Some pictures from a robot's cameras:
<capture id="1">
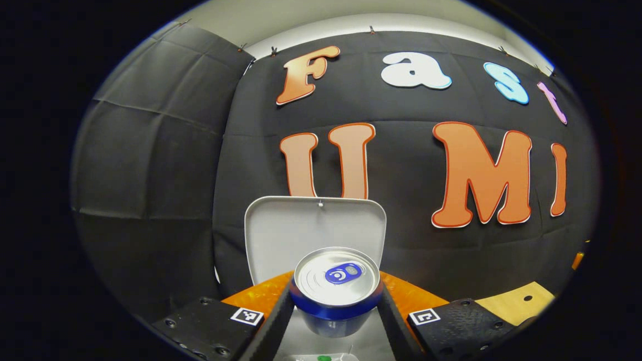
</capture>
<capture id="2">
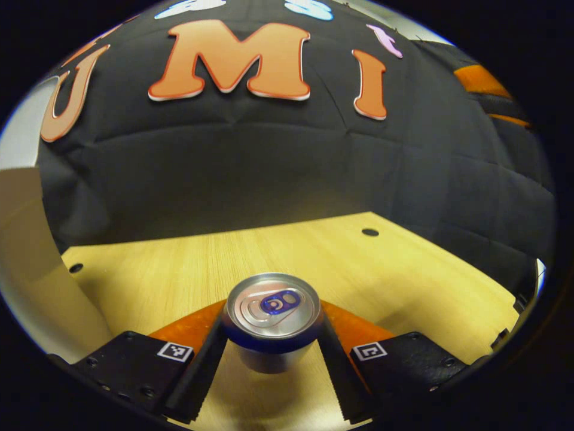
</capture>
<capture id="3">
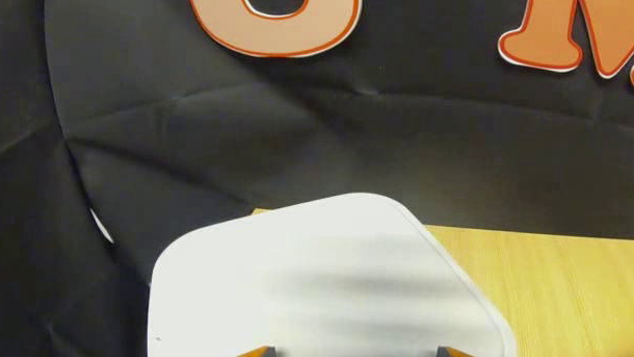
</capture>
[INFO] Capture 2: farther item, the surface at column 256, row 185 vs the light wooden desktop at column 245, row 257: the surface at column 256, row 185
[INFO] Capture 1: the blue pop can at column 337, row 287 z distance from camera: 8.9 centimetres
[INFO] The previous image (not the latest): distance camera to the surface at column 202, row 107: 15.1 centimetres
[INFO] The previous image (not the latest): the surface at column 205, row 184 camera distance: 20.2 centimetres
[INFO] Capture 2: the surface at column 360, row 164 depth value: 27.9 centimetres
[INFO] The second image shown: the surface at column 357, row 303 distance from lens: 13.9 centimetres
